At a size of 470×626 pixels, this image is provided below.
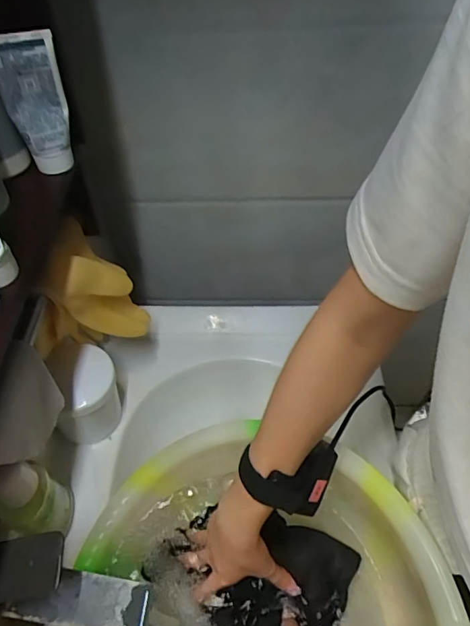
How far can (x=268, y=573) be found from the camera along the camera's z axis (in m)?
0.456

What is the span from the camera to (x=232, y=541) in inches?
16.25

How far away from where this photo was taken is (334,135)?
766mm

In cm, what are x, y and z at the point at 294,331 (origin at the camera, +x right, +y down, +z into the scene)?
(9.2, 3.0, 69.1)

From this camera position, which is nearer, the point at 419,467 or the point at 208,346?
the point at 419,467

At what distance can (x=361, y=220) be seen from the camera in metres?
0.300

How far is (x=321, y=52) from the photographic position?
23.97 inches

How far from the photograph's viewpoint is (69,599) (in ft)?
1.139

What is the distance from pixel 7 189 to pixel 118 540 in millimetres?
392

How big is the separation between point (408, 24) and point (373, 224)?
50.7 cm

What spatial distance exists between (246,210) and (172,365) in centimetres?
37.9

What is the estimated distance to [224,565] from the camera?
1.474 feet

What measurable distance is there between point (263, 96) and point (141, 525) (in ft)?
1.959

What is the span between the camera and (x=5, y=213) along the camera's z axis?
375mm

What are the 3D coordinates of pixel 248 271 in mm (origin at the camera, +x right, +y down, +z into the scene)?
(30, -93, 1011)

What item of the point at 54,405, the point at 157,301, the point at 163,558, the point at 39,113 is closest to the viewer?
the point at 39,113

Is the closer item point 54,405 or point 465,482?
point 465,482

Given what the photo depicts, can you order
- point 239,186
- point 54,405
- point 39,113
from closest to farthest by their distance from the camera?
point 39,113 < point 54,405 < point 239,186

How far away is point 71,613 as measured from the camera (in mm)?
342

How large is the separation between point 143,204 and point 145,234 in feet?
0.245

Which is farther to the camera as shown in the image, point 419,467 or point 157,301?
point 157,301

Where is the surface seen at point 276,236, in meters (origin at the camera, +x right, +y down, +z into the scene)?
(0.087, -0.160, 0.943)

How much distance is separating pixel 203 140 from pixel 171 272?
0.343 metres
